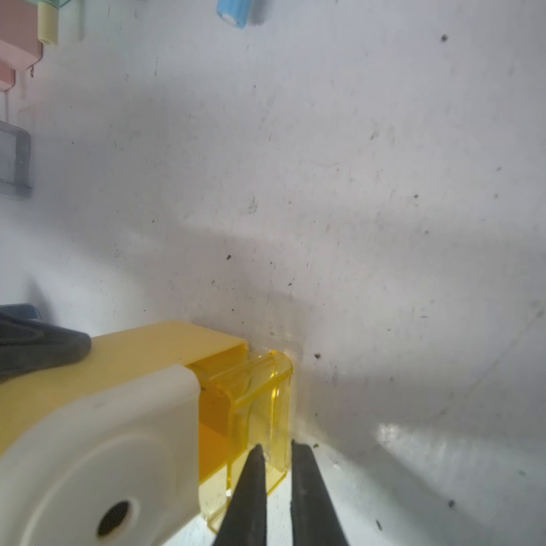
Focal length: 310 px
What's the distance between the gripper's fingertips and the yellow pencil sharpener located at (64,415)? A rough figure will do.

The gap is 6 centimetres.

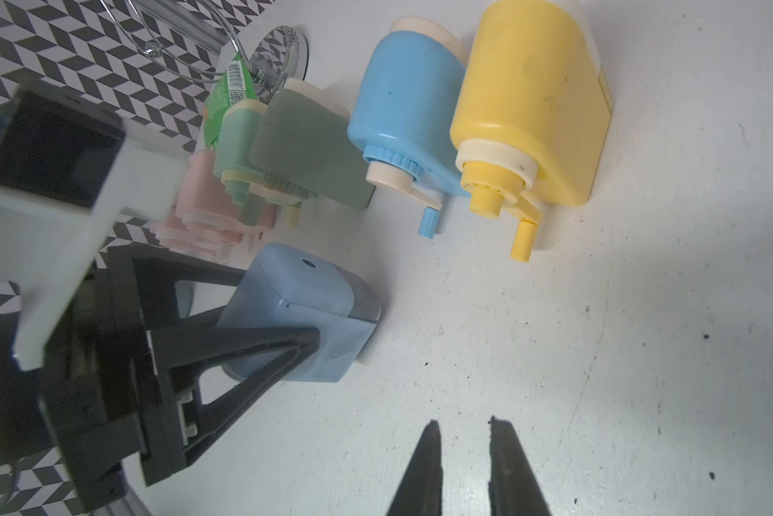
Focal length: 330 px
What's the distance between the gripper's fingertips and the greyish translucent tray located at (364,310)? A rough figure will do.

The gap is 14 centimetres.

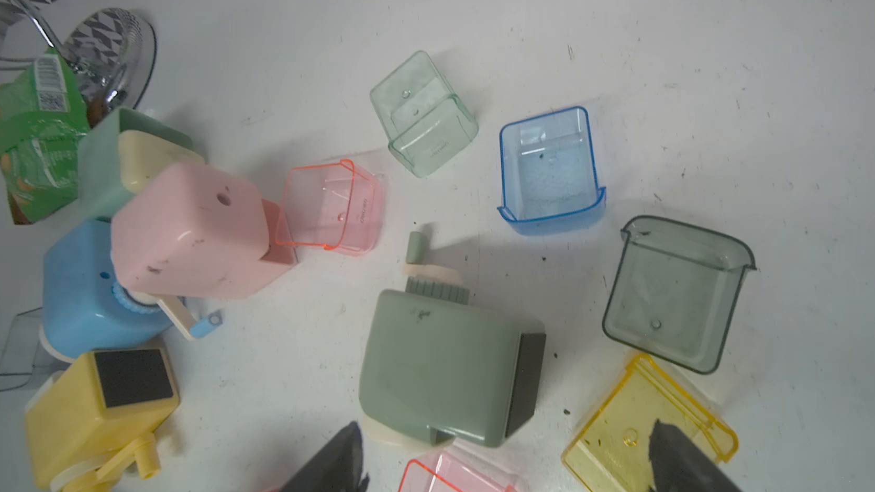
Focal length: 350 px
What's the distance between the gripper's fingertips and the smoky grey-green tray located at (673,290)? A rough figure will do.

The gap is 13 centimetres.

